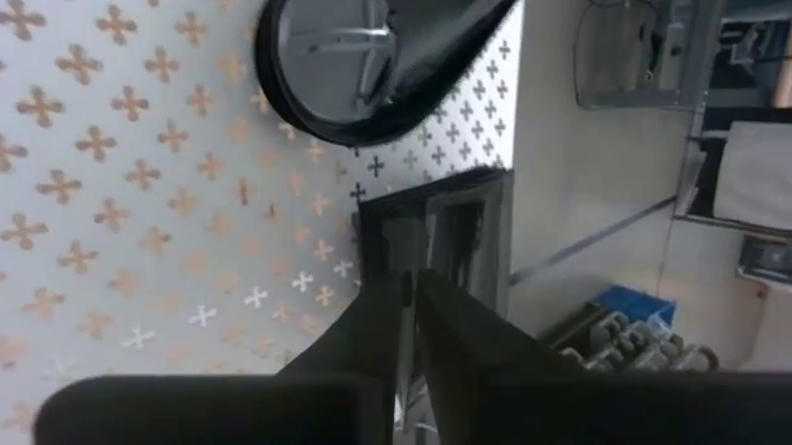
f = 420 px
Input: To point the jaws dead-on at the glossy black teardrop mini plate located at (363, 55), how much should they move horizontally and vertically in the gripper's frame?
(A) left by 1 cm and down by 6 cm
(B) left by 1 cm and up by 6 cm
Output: (B)
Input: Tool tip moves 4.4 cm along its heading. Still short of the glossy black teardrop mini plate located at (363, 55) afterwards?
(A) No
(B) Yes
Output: (A)
